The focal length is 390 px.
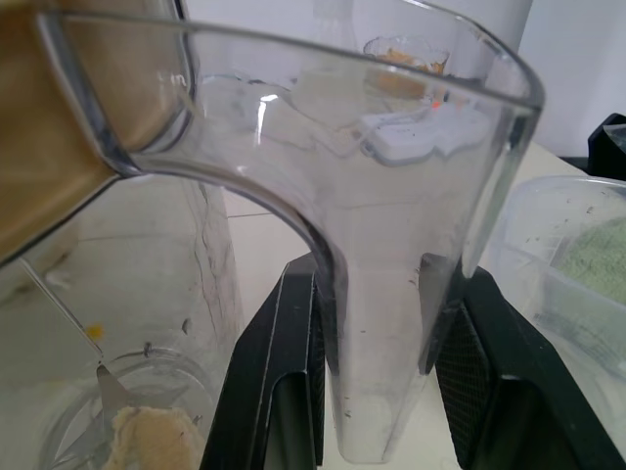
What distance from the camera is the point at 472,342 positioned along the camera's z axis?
0.208ft

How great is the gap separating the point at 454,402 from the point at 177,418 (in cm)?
11.5

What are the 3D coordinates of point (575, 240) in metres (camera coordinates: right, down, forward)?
(0.184, 0.007, 0.263)

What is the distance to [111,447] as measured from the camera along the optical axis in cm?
13.4

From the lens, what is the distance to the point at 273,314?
67 mm

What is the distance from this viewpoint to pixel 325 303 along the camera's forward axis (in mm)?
72

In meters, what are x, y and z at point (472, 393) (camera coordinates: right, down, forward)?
(0.027, 0.027, 0.063)

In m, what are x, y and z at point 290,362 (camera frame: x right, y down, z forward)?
(-0.003, 0.021, 0.060)

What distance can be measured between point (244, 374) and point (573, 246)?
276mm

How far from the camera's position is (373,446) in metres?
0.10

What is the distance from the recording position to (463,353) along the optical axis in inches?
2.62

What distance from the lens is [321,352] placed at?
0.07m

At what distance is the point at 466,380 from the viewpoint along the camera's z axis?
0.07 m

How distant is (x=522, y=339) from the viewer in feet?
0.21
